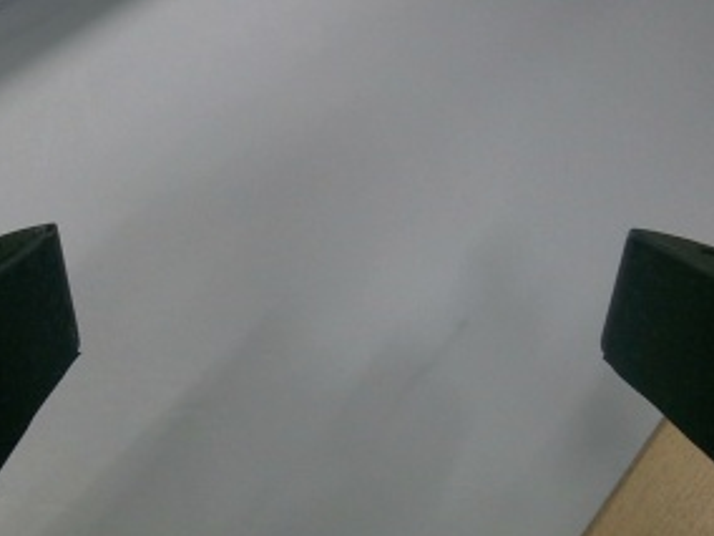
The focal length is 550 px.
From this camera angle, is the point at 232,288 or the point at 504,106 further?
the point at 504,106

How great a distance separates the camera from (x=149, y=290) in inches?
5.44

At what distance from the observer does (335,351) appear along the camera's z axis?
13.3 cm

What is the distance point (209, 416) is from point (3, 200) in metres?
0.092

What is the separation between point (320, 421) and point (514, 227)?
73 mm

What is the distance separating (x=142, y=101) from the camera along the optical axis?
16.9cm

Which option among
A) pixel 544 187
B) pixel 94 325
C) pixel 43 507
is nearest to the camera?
pixel 43 507

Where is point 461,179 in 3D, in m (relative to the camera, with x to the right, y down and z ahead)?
(0.029, -0.025, 0.158)

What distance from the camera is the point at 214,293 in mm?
139

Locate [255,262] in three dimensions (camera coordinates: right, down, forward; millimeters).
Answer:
(-27, -1, 143)

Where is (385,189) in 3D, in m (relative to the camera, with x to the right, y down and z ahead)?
(0.008, -0.022, 0.156)

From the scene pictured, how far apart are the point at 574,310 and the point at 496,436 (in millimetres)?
38

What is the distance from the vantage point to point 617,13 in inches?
7.56

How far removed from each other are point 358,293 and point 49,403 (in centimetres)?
8.0

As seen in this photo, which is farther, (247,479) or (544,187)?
(544,187)

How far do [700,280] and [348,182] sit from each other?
0.312 ft

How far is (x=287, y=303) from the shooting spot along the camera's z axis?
138 mm

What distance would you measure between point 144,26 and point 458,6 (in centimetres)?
11.1

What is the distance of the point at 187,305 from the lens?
0.137 m

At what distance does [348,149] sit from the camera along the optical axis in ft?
0.532

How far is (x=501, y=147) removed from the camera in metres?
0.164

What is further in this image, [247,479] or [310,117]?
[310,117]

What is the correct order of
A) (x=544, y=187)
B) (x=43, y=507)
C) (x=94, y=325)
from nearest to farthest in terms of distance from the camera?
(x=43, y=507) < (x=94, y=325) < (x=544, y=187)
